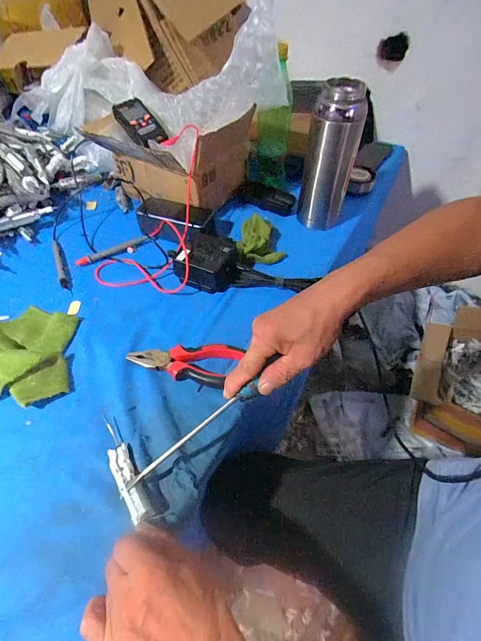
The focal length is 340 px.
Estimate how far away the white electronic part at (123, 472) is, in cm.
35.8
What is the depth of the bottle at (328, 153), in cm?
55.4
